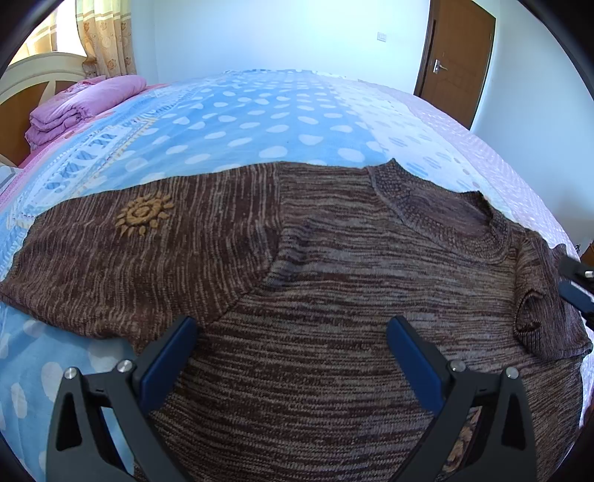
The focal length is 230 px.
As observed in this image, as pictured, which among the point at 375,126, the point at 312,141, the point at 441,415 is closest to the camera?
the point at 441,415

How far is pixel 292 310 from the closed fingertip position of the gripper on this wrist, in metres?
0.019

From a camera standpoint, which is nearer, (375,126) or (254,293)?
(254,293)

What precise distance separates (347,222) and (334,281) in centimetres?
5.1

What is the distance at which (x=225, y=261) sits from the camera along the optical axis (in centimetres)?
13.1

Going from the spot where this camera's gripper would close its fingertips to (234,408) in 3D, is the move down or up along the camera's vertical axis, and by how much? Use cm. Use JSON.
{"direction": "down", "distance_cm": 3.4}

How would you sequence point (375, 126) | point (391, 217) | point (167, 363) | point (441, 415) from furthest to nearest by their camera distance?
point (375, 126), point (391, 217), point (167, 363), point (441, 415)

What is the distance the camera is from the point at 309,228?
5.70 inches

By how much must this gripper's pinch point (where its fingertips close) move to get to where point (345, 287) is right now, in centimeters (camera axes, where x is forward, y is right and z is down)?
(-0.8, 3.0, -1.6)

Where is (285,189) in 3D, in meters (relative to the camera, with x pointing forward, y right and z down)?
(0.172, -0.004, -0.050)

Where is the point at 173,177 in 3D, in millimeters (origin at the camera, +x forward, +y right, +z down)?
(188, -112, -72)

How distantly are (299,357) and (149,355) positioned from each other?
0.215ft

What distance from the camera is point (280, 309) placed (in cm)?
11.3

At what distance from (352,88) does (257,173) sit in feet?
2.127

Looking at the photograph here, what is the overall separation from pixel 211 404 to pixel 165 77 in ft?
7.958

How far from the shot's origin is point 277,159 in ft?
0.729

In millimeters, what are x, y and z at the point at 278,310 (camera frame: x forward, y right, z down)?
(112, -6, 29)

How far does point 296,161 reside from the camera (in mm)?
219

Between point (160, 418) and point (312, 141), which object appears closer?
point (160, 418)

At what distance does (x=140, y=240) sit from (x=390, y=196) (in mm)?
201

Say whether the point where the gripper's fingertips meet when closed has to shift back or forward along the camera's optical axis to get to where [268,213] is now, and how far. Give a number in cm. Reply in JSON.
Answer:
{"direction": "forward", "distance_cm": 2.5}

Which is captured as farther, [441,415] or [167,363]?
[167,363]

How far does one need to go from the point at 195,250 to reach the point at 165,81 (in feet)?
7.669

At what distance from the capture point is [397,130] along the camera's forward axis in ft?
1.044

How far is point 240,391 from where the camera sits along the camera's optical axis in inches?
3.41

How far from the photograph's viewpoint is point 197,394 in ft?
0.274

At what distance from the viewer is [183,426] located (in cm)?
7.2
